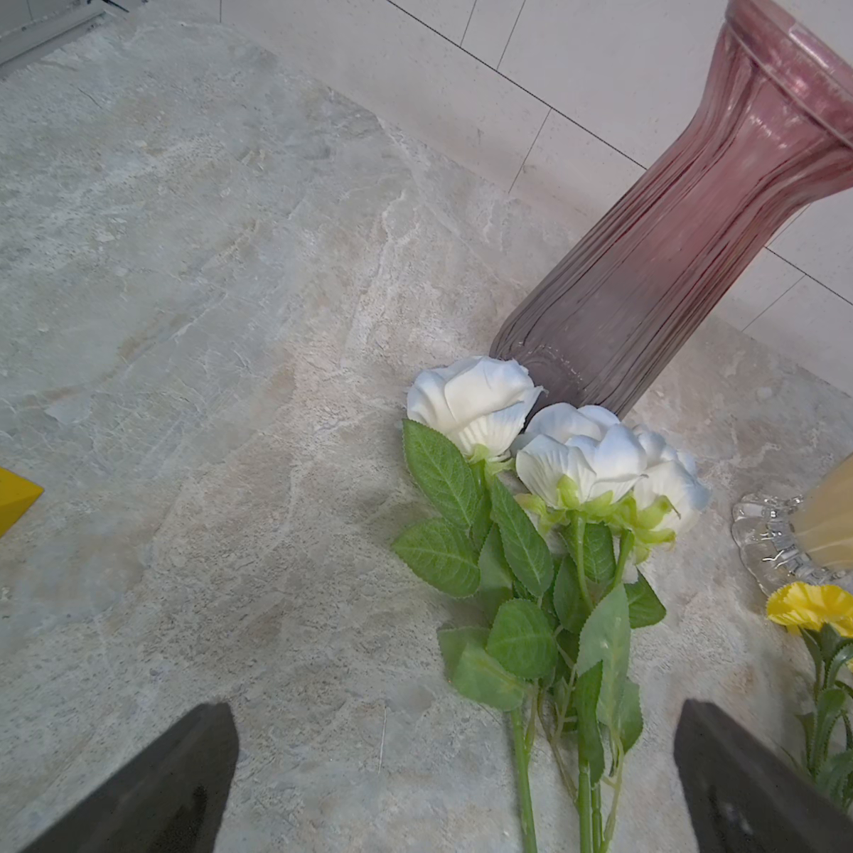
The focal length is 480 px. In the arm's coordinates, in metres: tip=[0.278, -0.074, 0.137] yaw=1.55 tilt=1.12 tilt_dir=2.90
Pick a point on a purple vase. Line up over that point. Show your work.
Purple vase: pixel (792, 134)
Where the gripper would land: (327, 754)
Error right in the image ≈ 0.116 m
Error up in the image ≈ 0.191 m
Image right, in the arm's axes = (cos(yaw), sin(yaw)) = (cos(1.55), sin(1.55)) = (0.021, 1.000)
Image up, in the arm's axes = (-sin(yaw), cos(yaw)) = (-1.000, 0.021)
Move = error right · image right + error up · image up = 0.116 · (0.021, 1.000) + 0.191 · (-1.000, 0.021) = (-0.189, 0.120) m
Target = tip + move = (0.278, -0.074) + (-0.189, 0.120) = (0.089, 0.046) m
Length of the move = √((-0.189)² + 0.120²) = 0.224 m
Lined up to begin with (within 0.02 m)? 0.224 ≥ 0.02, so no
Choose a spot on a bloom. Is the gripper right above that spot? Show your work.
Bloom: pixel (474, 398)
Where the gripper would land: (327, 754)
Error right in the image ≈ 0.043 m
Error up in the image ≈ 0.146 m
Image right, in the arm's axes = (cos(yaw), sin(yaw)) = (cos(1.55), sin(1.55)) = (0.021, 1.000)
Image up, in the arm's axes = (-sin(yaw), cos(yaw)) = (-1.000, 0.021)
Move = error right · image right + error up · image up = 0.043 · (0.021, 1.000) + 0.146 · (-1.000, 0.021) = (-0.145, 0.046) m
Target = tip + move = (0.278, -0.074) + (-0.145, 0.046) = (0.133, -0.028) m
Length of the move = √((-0.145)² + 0.046²) = 0.152 m
Lined up (within 0.02 m)? 0.152 ≥ 0.02, so no
